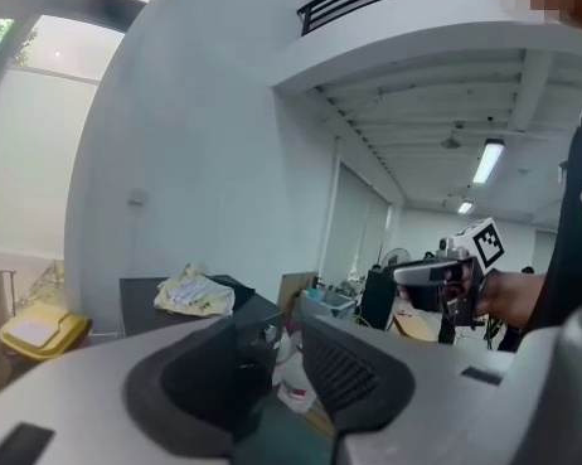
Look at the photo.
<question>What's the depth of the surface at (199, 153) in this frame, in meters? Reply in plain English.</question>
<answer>By my estimate, the surface at (199, 153) is 1.08 m from the camera.</answer>
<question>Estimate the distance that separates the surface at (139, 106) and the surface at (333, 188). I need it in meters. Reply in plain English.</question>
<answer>Going straight from the surface at (139, 106) to the surface at (333, 188) covers 2.09 m.</answer>
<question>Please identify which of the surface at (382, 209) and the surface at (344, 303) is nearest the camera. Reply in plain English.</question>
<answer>Depth-wise, of the surface at (382, 209) and the surface at (344, 303), the nearer is the surface at (344, 303).</answer>
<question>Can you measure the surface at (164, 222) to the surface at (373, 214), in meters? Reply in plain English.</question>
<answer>The distance of the surface at (164, 222) from the surface at (373, 214) is about 4.16 m.</answer>
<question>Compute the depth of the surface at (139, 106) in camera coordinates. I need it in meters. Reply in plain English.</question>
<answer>Relative to the camera, the surface at (139, 106) sits at a depth of 0.74 m.</answer>
